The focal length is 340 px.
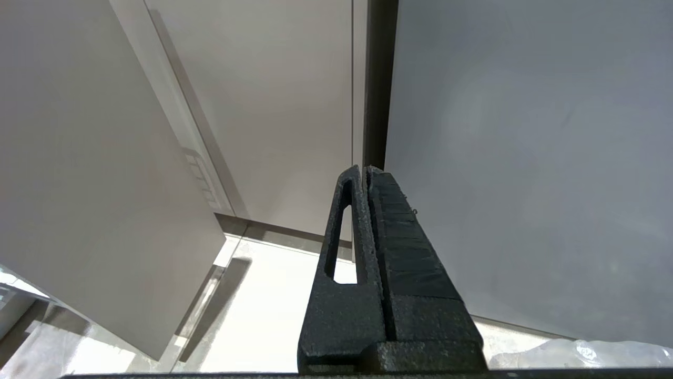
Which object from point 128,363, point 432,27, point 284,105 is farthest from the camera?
point 128,363

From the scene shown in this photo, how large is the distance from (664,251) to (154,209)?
0.768m

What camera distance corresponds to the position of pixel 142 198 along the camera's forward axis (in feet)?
1.794

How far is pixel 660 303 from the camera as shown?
0.518 m

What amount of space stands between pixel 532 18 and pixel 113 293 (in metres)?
0.653

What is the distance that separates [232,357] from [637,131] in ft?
2.696

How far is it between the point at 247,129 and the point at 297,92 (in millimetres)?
145

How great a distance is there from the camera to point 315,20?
17.02 inches

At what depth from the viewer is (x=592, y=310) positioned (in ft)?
1.942

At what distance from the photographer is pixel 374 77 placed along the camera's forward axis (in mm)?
495

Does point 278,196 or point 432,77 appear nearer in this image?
point 432,77

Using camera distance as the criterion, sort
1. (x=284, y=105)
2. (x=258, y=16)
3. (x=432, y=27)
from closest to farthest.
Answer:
1. (x=432, y=27)
2. (x=258, y=16)
3. (x=284, y=105)

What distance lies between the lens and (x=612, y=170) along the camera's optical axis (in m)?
0.375

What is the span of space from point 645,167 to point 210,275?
88.5 cm

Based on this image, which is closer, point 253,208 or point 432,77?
point 432,77

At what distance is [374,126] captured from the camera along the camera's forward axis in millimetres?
570

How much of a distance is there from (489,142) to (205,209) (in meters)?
0.589

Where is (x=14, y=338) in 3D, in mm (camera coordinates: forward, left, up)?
(786, 762, -348)

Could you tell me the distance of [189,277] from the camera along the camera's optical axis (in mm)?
723

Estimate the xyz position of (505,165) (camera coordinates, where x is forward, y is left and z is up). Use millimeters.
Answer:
(415, -212, 32)

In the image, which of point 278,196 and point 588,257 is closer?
point 588,257

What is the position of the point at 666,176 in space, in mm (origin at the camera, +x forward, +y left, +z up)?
(360, -363, 16)

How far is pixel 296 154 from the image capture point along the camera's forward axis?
630 mm
